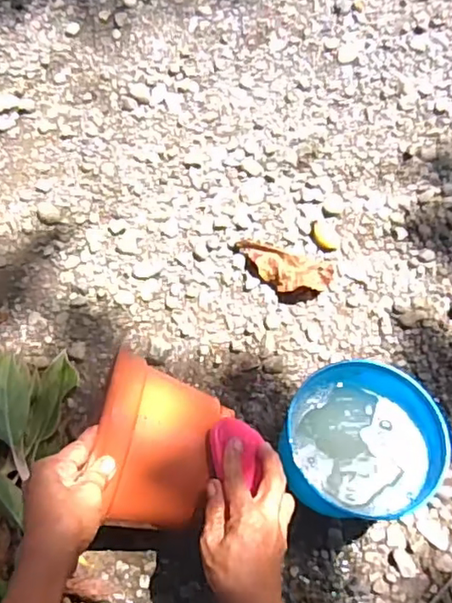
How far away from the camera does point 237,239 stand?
2.782 ft

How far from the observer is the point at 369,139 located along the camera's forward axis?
971 millimetres

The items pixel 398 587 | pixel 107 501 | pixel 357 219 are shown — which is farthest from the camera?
pixel 357 219

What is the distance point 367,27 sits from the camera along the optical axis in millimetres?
1097

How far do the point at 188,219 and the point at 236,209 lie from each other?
0.239 feet

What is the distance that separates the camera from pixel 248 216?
2.869ft

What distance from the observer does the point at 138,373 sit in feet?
1.841

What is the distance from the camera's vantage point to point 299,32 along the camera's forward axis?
1083 millimetres

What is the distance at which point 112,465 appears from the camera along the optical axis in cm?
49.9

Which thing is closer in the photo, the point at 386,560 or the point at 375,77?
the point at 386,560

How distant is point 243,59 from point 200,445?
0.742 metres

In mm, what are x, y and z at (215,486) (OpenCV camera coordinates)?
(-10, 168, 516)

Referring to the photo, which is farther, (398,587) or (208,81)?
(208,81)

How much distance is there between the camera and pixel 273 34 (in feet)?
3.550

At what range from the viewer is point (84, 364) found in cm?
73.4

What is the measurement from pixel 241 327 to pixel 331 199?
0.259 meters

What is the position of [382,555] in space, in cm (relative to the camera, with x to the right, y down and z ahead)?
(17.4, 28.4, 63.8)

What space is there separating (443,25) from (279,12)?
0.955 feet

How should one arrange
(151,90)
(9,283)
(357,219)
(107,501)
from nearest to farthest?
(107,501), (9,283), (357,219), (151,90)

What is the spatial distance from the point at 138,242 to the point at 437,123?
1.732 ft

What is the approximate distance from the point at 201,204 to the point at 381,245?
0.268 meters

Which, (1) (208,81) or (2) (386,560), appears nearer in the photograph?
(2) (386,560)

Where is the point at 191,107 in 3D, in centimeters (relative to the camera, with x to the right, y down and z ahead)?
(-5.9, -31.4, 98.7)
